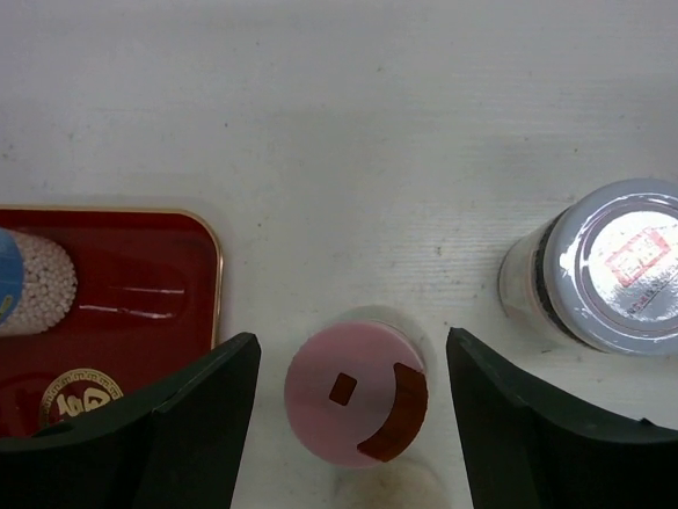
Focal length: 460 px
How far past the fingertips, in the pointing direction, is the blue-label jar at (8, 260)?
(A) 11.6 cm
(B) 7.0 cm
B
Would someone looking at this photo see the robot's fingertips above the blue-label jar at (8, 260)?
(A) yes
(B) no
B
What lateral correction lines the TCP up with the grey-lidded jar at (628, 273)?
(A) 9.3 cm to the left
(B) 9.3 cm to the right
B
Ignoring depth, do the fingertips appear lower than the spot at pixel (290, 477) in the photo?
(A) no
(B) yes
A
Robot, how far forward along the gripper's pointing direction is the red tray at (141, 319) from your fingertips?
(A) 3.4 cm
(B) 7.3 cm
B
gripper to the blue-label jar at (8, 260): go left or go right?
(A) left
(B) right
A
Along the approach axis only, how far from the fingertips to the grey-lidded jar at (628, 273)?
1.8 cm
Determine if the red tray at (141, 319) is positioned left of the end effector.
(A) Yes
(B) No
A
